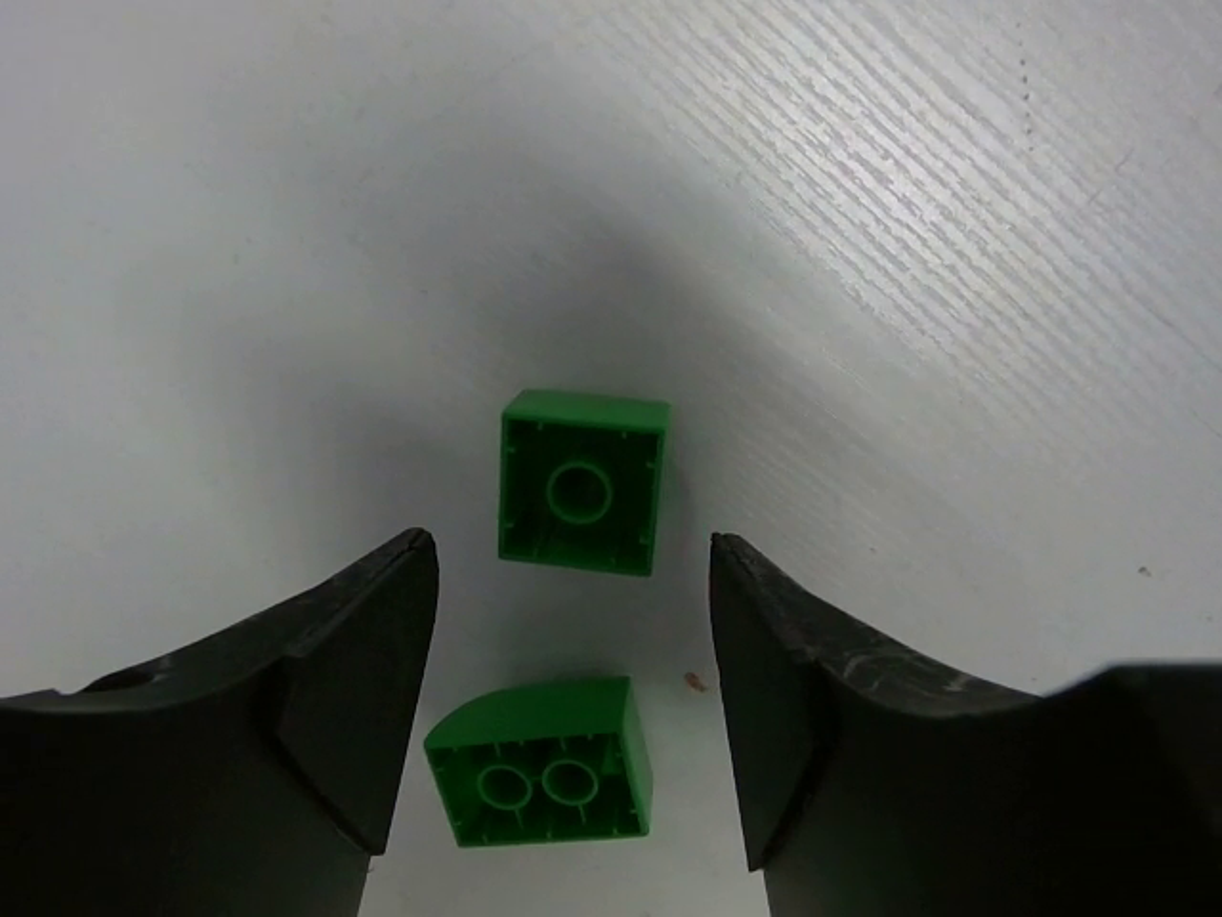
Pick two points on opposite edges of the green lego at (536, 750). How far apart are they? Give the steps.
Actual span ~ 3.5 cm
Endpoints: (530, 687), (546, 841)
Span in pixels = sqrt((546 - 530)**2 + (841 - 687)**2) = 155 px
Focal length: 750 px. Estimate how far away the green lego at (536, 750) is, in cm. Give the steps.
Distance = focal length * actual span / span in pixels = 750 * 3.5 / 155 = 16.9 cm
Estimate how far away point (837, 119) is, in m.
0.139
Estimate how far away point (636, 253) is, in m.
0.151
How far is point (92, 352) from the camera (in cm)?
17.5
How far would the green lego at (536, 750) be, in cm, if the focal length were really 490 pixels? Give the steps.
Distance = focal length * actual span / span in pixels = 490 * 3.5 / 155 = 11.1 cm
